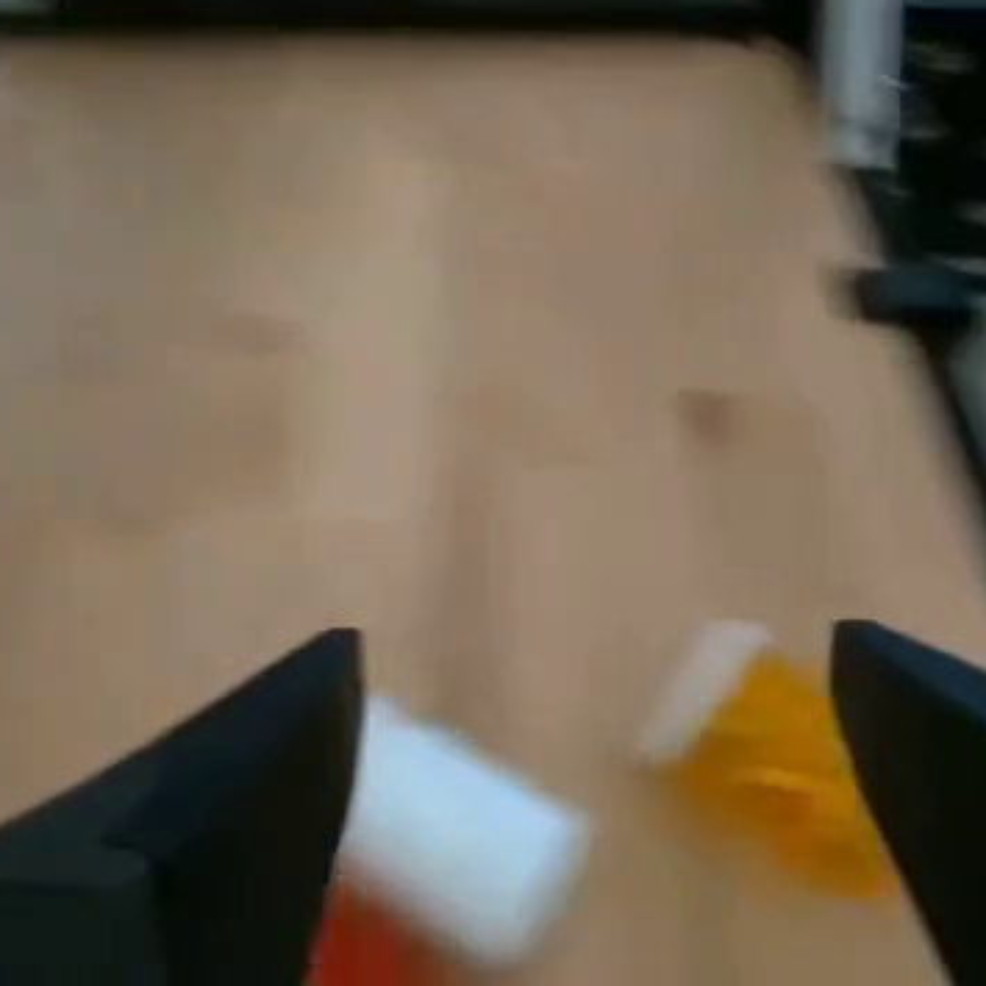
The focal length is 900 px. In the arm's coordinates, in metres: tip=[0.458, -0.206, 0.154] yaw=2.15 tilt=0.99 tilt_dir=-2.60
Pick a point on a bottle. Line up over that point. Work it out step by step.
Bottle: pixel (454, 837)
Spot straight below the gripper: (515, 900)
Offset right in the picture ~ -0.015 m
Offset up in the picture ~ 0.014 m
Picture right, in the arm's axes = (cos(yaw), sin(yaw)) = (cos(2.15), sin(2.15)) = (-0.547, 0.837)
Picture up, in the arm's axes = (-sin(yaw), cos(yaw)) = (-0.837, -0.547)
Move = offset right * picture right + offset up * picture up = -0.015 * (-0.547, 0.837) + 0.014 * (-0.837, -0.547) = (-0.004, -0.020) m
Goal = tip + move = (0.458, -0.206) + (-0.004, -0.020) = (0.454, -0.226) m
Length of the move = sqrt((-0.004)**2 + (-0.020)**2) = 0.02040 m
Lined up before moving (within 0.02 m)? 0.02040 >= 0.02, so no
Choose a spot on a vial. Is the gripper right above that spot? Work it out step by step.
Vial: pixel (779, 765)
Spot straight below the gripper: (515, 900)
Offset right in the picture ~ 0.069 m
Offset up in the picture ~ 0.034 m
Picture right, in the arm's axes = (cos(yaw), sin(yaw)) = (cos(2.15), sin(2.15)) = (-0.547, 0.837)
Picture up, in the arm's axes = (-sin(yaw), cos(yaw)) = (-0.837, -0.547)
Move = offset right * picture right + offset up * picture up = 0.069 * (-0.547, 0.837) + 0.034 * (-0.837, -0.547) = (-0.066, 0.039) m
Goal = tip + move = (0.458, -0.206) + (-0.066, 0.039) = (0.392, -0.167) m
Length of the move = sqrt((-0.066)**2 + 0.039**2) = 0.077 m
Lined up (within 0.02 m)? 0.077 >= 0.02, so no
